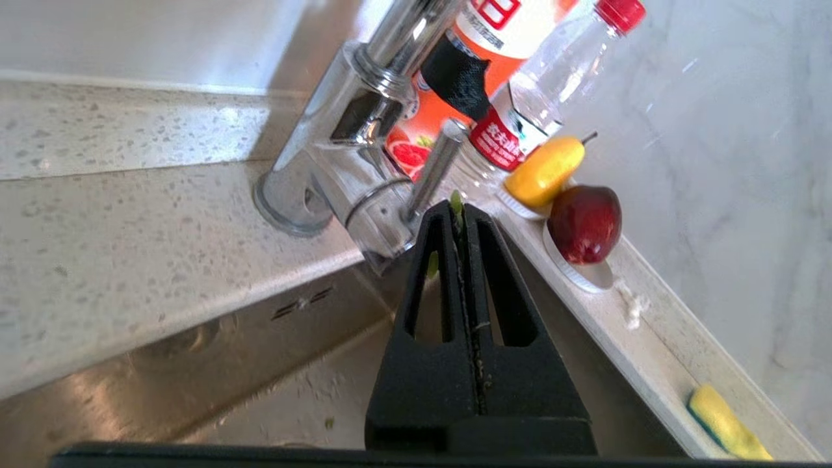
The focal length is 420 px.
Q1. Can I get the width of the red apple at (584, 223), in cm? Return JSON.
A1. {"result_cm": 7.7}

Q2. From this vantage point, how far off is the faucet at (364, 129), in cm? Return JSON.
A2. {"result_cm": 21.8}

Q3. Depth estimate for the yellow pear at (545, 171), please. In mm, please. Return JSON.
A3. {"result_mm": 478}

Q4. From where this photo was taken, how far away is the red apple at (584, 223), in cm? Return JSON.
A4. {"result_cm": 45.1}

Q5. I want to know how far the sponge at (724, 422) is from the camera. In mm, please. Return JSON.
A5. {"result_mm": 426}

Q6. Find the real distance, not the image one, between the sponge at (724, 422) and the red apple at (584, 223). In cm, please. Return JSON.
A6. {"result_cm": 24.9}

